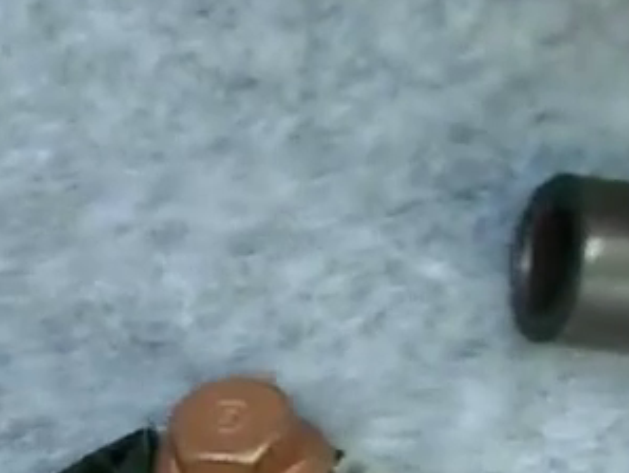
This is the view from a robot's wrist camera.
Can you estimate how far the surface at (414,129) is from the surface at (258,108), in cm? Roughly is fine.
around 2 centimeters
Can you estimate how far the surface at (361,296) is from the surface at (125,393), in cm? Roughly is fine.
around 4 centimeters
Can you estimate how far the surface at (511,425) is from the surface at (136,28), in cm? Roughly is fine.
around 7 centimeters
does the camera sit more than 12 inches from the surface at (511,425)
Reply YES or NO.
NO
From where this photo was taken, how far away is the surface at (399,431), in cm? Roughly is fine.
around 14 centimeters
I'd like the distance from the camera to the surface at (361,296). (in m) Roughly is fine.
around 0.13 meters
